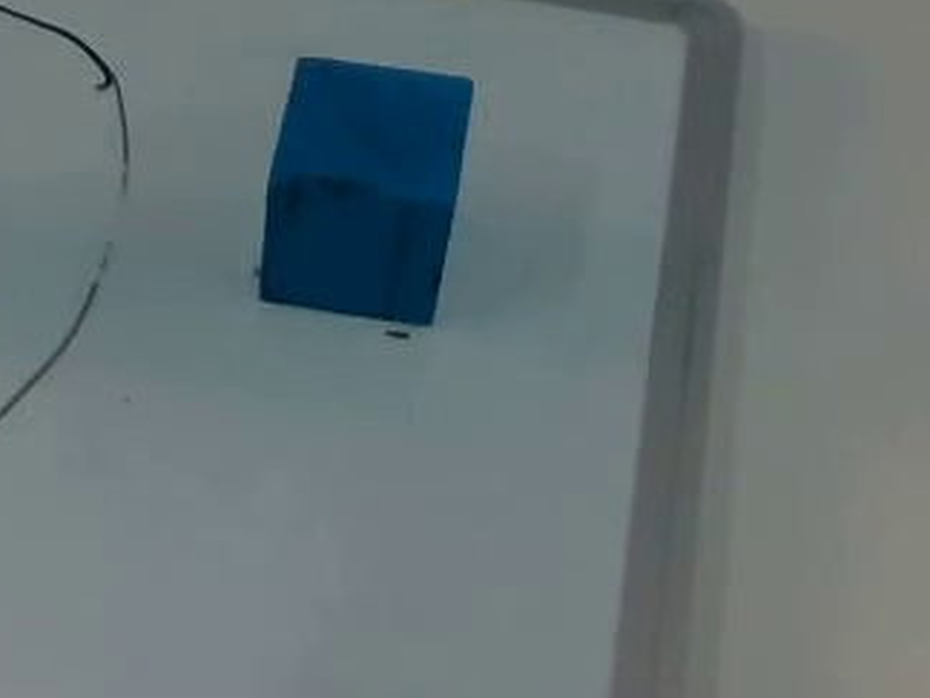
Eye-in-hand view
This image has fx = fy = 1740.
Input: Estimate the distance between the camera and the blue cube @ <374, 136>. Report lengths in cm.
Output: 45.4 cm
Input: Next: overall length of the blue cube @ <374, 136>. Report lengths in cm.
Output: 6.6 cm
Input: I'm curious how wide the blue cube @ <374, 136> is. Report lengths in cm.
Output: 4.7 cm
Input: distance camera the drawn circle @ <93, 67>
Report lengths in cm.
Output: 54.5 cm
